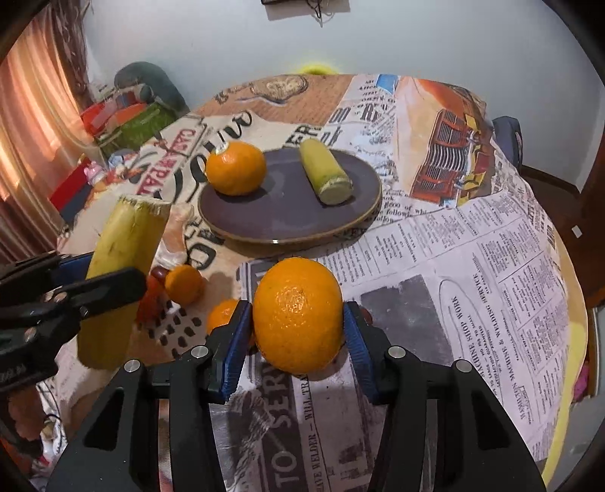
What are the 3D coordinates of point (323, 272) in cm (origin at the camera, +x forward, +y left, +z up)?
(11.8, -1.4, -1.1)

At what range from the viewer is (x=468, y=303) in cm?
14.1

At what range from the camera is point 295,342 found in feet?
0.324

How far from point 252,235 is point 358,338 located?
13.1 centimetres

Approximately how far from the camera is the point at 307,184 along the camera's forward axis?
0.253m

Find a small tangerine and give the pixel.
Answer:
[223,318]

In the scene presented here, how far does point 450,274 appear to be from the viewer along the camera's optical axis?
0.158 meters

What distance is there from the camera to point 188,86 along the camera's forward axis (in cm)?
110.8

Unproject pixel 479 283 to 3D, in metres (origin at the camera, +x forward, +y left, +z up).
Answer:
(0.146, -0.149, -0.026)

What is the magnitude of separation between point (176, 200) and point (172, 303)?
0.159 meters

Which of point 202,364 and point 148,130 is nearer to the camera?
point 202,364

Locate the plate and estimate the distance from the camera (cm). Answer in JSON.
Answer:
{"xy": [287, 216], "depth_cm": 22.3}

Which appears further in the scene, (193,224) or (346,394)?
(193,224)

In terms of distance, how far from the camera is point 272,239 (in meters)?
0.182

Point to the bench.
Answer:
[511,288]

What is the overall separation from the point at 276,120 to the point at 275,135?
52 millimetres

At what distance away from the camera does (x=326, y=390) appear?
12.9 cm

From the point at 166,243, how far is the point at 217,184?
8.0cm

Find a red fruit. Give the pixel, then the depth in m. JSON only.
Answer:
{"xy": [151, 299], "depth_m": 0.165}

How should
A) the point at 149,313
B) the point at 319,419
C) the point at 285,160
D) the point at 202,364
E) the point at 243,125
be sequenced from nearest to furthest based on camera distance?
the point at 202,364 → the point at 319,419 → the point at 149,313 → the point at 285,160 → the point at 243,125

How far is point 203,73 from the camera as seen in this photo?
103.1cm
